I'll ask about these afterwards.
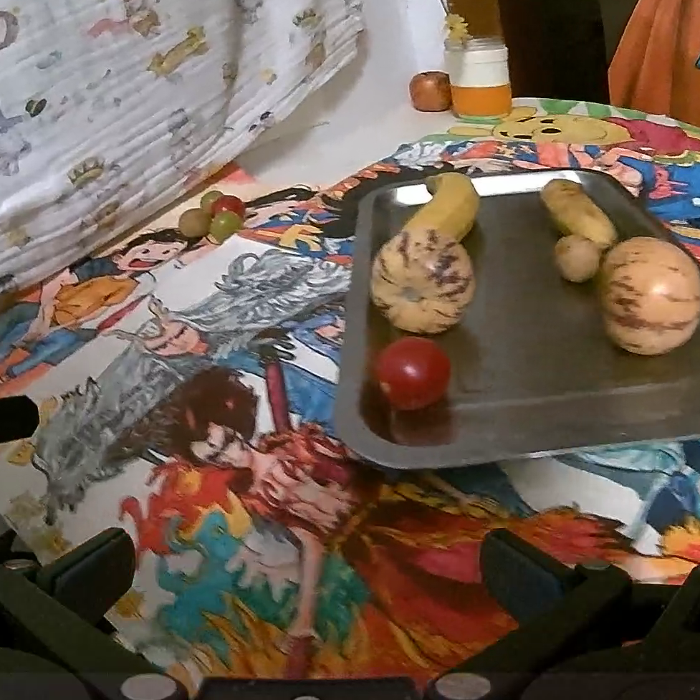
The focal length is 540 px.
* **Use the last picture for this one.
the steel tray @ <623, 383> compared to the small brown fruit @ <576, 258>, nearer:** the steel tray
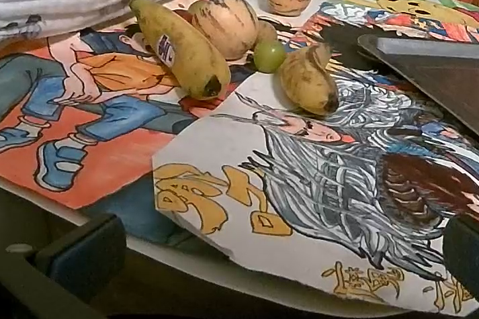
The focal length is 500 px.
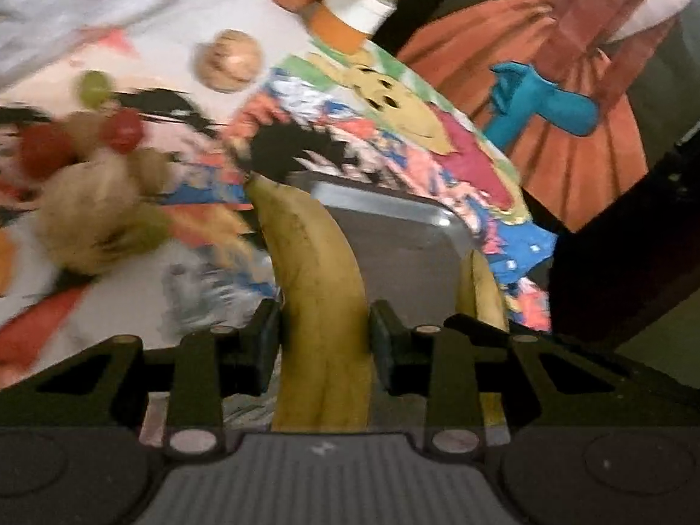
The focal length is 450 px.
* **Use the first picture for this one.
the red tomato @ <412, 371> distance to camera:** 0.207 meters
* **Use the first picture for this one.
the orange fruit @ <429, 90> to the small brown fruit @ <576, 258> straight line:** 0.496 meters
